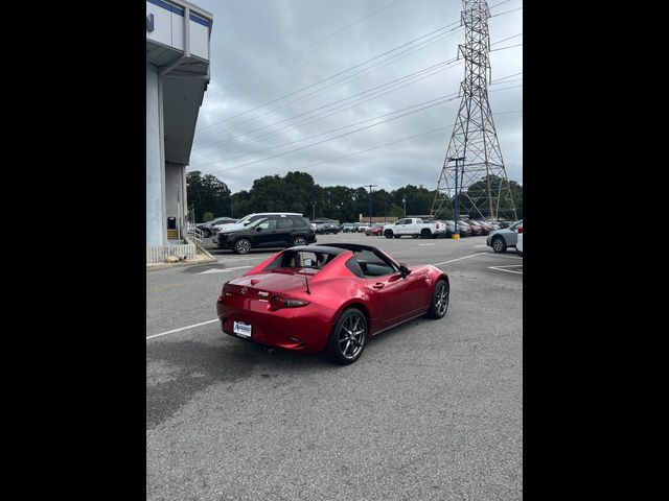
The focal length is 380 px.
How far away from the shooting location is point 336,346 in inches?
159

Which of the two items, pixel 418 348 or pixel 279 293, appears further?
pixel 418 348

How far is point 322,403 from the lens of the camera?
335 cm

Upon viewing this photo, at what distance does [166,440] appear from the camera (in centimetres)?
281

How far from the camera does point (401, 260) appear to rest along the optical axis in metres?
14.0

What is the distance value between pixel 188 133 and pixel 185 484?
25353mm

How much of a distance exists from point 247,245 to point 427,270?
39.9 feet

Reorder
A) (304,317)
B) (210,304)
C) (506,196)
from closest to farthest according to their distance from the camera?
(304,317) < (210,304) < (506,196)

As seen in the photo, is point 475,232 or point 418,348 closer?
point 418,348

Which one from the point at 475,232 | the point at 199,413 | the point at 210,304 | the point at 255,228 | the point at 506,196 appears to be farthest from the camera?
the point at 506,196

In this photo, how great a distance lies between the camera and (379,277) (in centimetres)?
494

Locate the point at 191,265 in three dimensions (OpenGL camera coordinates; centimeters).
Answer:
(-495, -53, -1326)

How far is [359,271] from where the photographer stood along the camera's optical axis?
468cm

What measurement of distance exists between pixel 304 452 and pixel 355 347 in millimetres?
1788

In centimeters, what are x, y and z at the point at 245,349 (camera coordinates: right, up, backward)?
(-113, -125, -483)

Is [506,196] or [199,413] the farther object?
[506,196]

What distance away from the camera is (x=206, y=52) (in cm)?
1427

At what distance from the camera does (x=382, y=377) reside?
389 centimetres

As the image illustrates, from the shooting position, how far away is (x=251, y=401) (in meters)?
3.41

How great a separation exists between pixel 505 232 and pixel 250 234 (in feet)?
36.0

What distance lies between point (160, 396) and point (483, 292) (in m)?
6.81

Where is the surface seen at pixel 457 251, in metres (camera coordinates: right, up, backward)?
(5.74, -0.02, -17.88)

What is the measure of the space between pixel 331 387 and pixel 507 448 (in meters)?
1.59
